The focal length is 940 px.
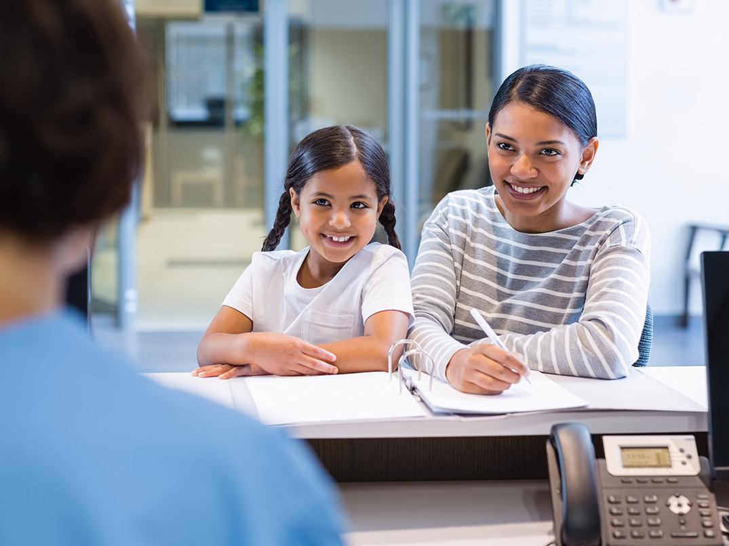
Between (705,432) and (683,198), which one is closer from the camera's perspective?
(705,432)

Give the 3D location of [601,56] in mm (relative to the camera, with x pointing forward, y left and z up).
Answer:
(5852, -1483, 1353)

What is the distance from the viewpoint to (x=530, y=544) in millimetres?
1298

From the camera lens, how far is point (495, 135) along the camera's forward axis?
6.08 ft

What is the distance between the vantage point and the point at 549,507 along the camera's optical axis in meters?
1.45

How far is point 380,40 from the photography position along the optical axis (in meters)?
5.89

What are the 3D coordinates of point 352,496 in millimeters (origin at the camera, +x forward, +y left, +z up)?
(1507, 19, -358)

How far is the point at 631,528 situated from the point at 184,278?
5.16m

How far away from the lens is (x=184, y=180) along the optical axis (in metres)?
6.07

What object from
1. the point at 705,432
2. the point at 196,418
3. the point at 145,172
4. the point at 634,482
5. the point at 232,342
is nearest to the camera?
the point at 196,418

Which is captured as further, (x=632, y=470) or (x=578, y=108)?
(x=578, y=108)

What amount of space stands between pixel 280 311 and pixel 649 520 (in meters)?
0.97

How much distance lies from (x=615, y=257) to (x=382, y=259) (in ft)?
1.55

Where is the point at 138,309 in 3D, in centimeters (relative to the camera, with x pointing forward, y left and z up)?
(610, 145, -23)

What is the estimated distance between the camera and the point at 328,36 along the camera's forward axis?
5.86 meters

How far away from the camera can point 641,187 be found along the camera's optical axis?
235 inches

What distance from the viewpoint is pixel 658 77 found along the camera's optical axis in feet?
19.4

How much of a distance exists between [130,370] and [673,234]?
596 centimetres

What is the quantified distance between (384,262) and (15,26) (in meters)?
1.52

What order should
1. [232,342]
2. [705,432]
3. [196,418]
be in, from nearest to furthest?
[196,418] < [705,432] < [232,342]

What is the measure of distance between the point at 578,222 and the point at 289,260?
2.03ft

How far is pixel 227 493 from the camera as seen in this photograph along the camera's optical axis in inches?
18.7

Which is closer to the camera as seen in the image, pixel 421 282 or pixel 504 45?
pixel 421 282
